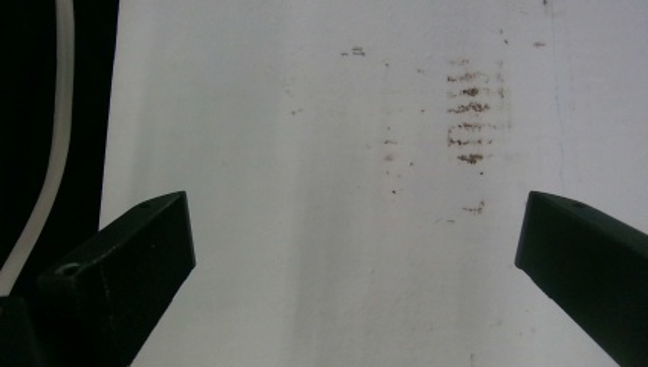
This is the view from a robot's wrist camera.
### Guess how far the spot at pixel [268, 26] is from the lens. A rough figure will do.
224mm

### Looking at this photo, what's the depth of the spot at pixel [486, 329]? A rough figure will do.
209mm

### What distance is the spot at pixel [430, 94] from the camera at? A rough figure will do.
222mm

